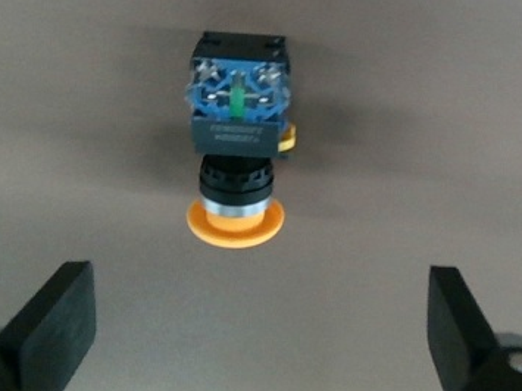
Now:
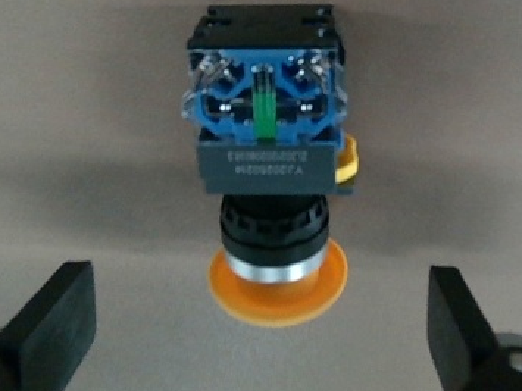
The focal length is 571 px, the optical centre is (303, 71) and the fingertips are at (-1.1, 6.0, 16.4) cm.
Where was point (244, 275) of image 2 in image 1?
[213, 211]
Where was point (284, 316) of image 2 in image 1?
[239, 241]
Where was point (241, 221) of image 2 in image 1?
[215, 173]
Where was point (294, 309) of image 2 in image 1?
[247, 236]
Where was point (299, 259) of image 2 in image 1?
[252, 202]
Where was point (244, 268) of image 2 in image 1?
[214, 206]
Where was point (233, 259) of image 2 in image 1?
[206, 200]
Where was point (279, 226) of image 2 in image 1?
[240, 178]
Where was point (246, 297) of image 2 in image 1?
[213, 227]
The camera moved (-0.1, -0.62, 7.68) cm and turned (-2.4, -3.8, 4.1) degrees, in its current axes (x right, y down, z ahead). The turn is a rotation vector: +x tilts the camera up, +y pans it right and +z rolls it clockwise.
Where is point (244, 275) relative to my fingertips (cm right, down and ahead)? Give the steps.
In image 1: (213, 211)
Lens distortion: small
With the camera's turn undone = (213, 211) rotated by (2.4, 3.8, -4.1) degrees = (261, 190)
Disparity in y = 190 - 275 = -85 px
Pixels from centre = 190 - 71 = 119 px
Depth = (focal length * move down - pixels from centre * move ahead) / disparity = (571 * (-0.62) - 119 * 7.68) / (-85) = (-354.02 - 913.92) / (-85) = -1267.94 / (-85) = 14.9 cm
Right of the camera = (x - centre x) * depth / focal length = (244 - 303) * 14.9 / 571 = -1.5 cm
Down from the camera = (y - centre y) * depth / focal length = (275 - 71) * 14.9 / 571 = 5.3 cm
Offset = (right, down, depth) - fingertips = (-1.5, 5.3, 14.9) - (-1.1, 6.0, 16.4) = (-0.4, -0.7, -1.5) cm
Would the fingertips close on that exact spot? yes
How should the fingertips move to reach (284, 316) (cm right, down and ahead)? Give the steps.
In image 1: (239, 241)
Lens distortion: small
With the camera's turn undone = (239, 241) rotated by (2.4, 3.8, -4.1) degrees = (289, 217)
Disparity in y = 217 - 316 = -99 px
Pixels from centre = 217 - 71 = 146 px
Depth = (focal length * move down - pixels from centre * move ahead) / disparity = (571 * (-0.62) - 146 * 7.68) / (-99) = (-354.02 - 1121.28) / (-99) = -1475.3 / (-99) = 14.9 cm
Right of the camera = (x - centre x) * depth / focal length = (284 - 303) * 14.9 / 571 = -0.5 cm
Down from the camera = (y - centre y) * depth / focal length = (316 - 71) * 14.9 / 571 = 6.4 cm
Offset = (right, down, depth) - fingertips = (-0.5, 6.4, 14.9) - (-1.1, 6.0, 16.4) = (0.6, 0.4, -1.5) cm
Would the fingertips close on that exact spot? yes
